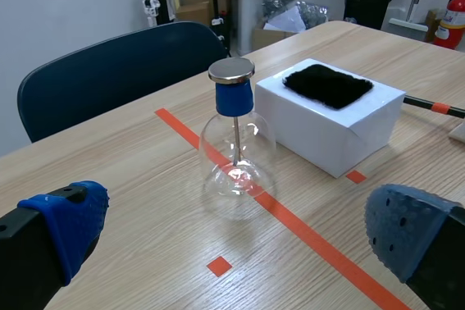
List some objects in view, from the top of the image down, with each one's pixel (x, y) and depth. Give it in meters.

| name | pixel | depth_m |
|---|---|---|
| cardboard box | [201, 12] | 2.011 |
| cardboard box | [262, 38] | 2.155 |
| dark blue chair | [73, 88] | 0.589 |
| black stick | [443, 108] | 0.443 |
| white box | [333, 140] | 0.381 |
| clear glass bottle | [238, 148] | 0.360 |

